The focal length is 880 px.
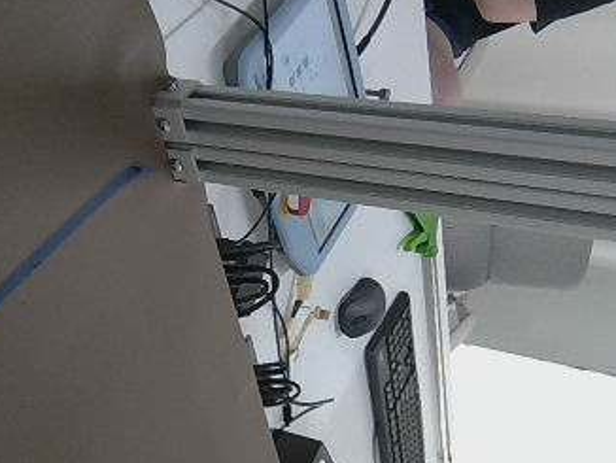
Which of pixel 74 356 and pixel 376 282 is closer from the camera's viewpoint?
pixel 74 356

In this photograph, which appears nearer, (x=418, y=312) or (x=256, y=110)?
(x=256, y=110)

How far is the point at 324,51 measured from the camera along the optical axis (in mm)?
968

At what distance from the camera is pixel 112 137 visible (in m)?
0.567

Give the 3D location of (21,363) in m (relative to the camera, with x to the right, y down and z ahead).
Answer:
(-0.172, 0.079, 0.522)

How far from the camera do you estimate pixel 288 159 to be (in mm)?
563

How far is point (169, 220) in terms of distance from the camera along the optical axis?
2.077 ft

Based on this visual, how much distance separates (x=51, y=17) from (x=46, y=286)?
155 mm

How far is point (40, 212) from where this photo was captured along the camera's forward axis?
52.0cm

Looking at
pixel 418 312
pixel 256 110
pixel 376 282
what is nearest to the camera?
pixel 256 110

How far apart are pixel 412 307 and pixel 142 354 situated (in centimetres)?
86.0

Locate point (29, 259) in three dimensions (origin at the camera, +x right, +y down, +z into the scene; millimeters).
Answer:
(-163, 17, 516)

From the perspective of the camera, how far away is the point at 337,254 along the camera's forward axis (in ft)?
3.752

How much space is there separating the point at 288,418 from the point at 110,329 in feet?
1.728

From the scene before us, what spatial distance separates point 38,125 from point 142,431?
24.9 cm

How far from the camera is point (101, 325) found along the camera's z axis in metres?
0.583

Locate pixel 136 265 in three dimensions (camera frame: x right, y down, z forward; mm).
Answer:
(-118, 24, 607)

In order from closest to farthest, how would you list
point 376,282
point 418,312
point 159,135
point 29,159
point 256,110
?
1. point 29,159
2. point 256,110
3. point 159,135
4. point 376,282
5. point 418,312

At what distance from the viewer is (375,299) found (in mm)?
1207

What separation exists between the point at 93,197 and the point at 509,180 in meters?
0.255

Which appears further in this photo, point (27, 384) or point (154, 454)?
point (154, 454)

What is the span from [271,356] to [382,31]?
1.458ft

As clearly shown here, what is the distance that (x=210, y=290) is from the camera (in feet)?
2.283
